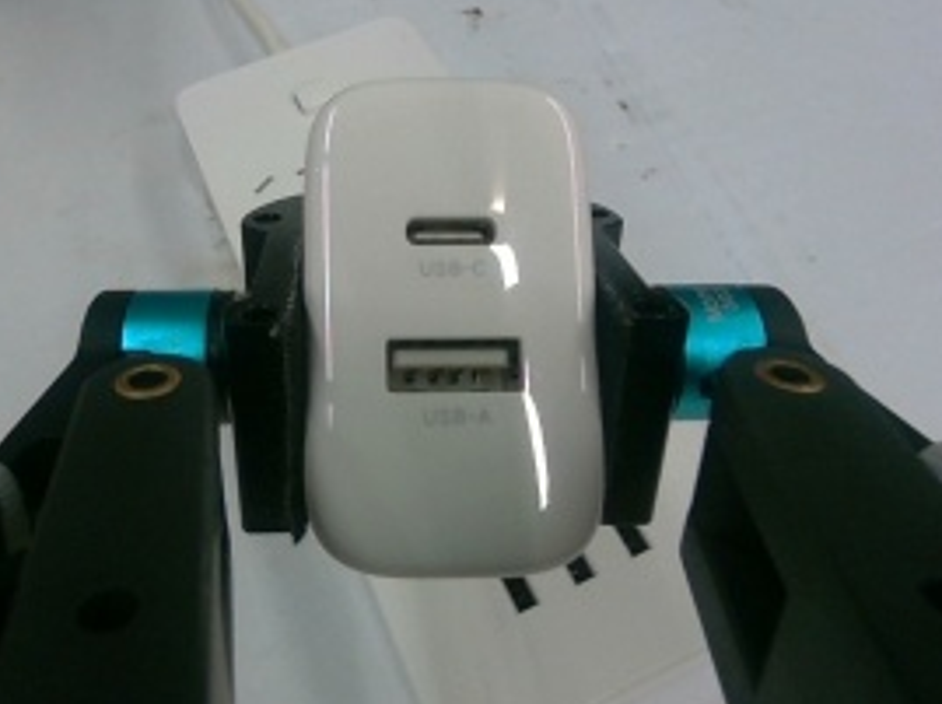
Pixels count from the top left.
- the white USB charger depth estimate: 4 inches
